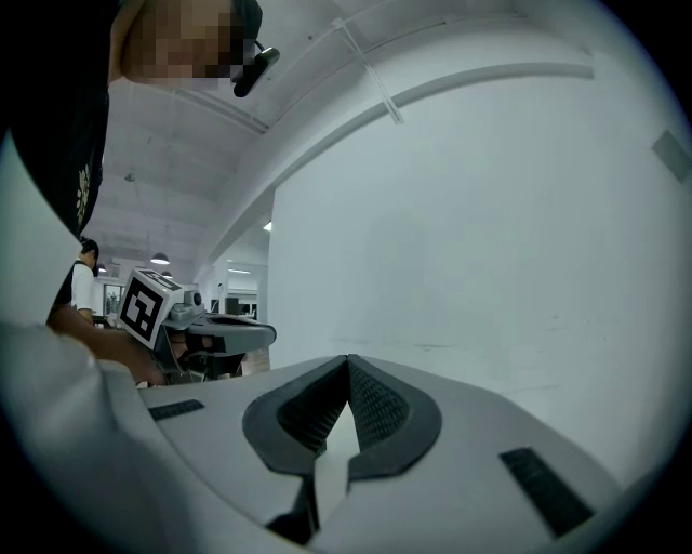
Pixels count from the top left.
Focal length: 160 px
Question: From where this photo was taken, how far away is the spot at column 223, row 150, in m? Round it. Digits only.
Answer: 2.0

Question: Please identify which of the spot at column 249, row 206 and the spot at column 315, row 334 is nearest the camera.
Answer: spot at column 315, row 334

Question: Tell me the distance from the viewpoint to the spot at column 248, row 202. In m, please. Round it. Digits only.
Answer: 1.5

Question: Which has more distance from the camera: the spot at column 494, row 264 or the spot at column 334, row 185?
Answer: spot at column 334, row 185

Question: Between the spot at column 249, row 206 and the spot at column 315, row 334, what's the distance, in m? Round it. Digits only.
Answer: 1.5

Question: How much distance separates the camera from the spot at column 240, row 153, in m? Round it. Digits only.
Answer: 2.2

Question: Any idea how far the spot at column 248, row 202 is from the spot at column 240, row 153, in m? Round it. Digits only.
Answer: 1.7

